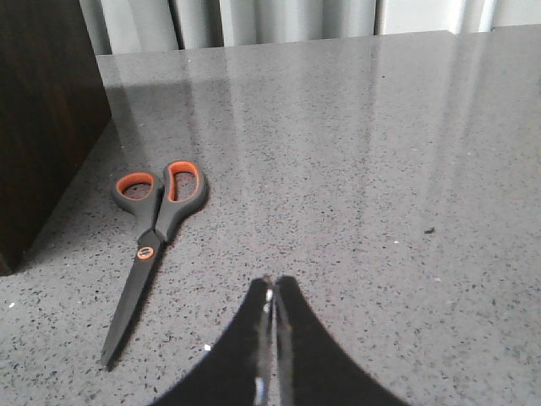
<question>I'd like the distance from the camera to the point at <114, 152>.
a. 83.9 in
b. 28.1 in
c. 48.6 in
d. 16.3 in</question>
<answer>d. 16.3 in</answer>
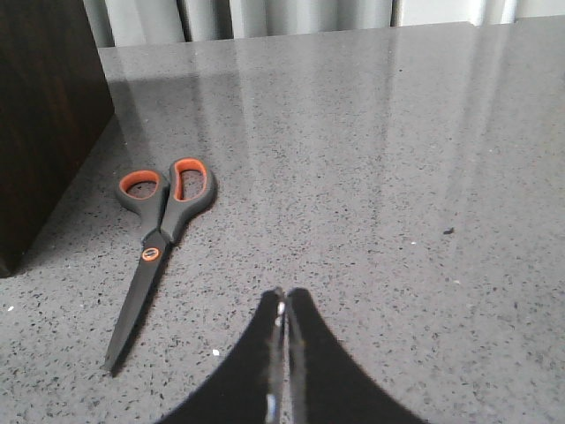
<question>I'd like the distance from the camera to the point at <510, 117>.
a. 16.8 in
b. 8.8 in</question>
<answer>a. 16.8 in</answer>
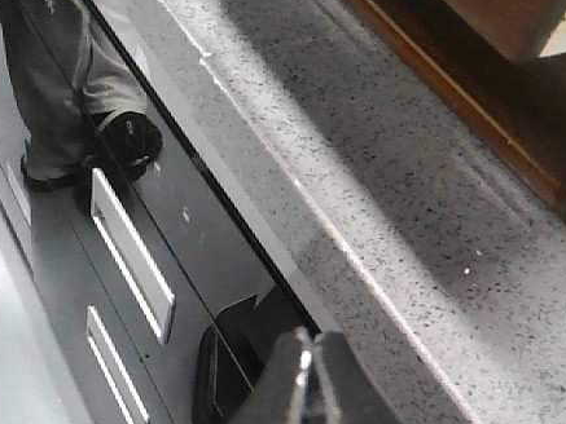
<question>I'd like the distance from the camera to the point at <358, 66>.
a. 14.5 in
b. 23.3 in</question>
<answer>a. 14.5 in</answer>
